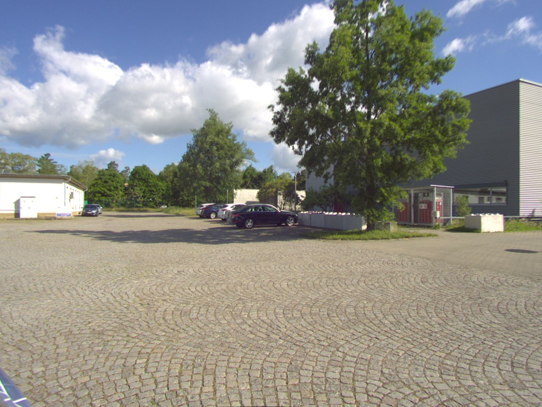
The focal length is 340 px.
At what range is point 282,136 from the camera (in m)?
14.9

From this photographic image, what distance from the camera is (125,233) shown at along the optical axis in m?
19.2

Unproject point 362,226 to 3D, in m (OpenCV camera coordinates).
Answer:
(4.59, 1.14, 17.20)

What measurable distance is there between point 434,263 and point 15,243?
14.6m

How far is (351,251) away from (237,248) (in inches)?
141

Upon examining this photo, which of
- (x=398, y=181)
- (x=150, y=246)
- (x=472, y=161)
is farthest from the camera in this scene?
(x=472, y=161)

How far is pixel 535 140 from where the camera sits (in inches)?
848

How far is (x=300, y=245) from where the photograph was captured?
1155 centimetres

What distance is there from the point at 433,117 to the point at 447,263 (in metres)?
6.86

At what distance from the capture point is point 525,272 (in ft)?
22.5

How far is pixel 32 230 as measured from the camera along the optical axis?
66.3ft

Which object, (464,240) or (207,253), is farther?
(464,240)

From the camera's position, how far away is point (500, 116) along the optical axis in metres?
21.8

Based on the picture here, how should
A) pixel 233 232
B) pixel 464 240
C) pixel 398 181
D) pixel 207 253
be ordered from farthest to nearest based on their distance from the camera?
pixel 233 232
pixel 398 181
pixel 464 240
pixel 207 253

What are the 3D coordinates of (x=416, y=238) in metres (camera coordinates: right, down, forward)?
(5.68, 1.32, 13.38)

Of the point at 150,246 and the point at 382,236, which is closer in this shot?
the point at 150,246

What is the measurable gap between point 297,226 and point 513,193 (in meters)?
13.3

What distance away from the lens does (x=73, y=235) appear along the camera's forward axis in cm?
1745

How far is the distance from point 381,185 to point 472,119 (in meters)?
4.22

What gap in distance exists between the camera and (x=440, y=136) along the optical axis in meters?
13.4

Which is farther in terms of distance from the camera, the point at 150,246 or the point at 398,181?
the point at 398,181

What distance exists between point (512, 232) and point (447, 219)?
3.87m

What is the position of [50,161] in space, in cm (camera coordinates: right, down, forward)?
(-5038, -936, 7558)
